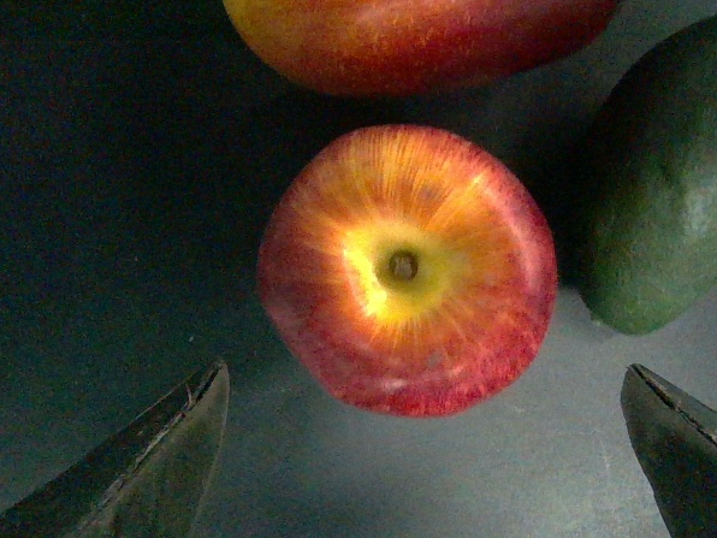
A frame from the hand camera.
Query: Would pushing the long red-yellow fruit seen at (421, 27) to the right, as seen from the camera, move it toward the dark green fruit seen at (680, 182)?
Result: yes
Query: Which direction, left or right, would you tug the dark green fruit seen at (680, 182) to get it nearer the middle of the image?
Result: left
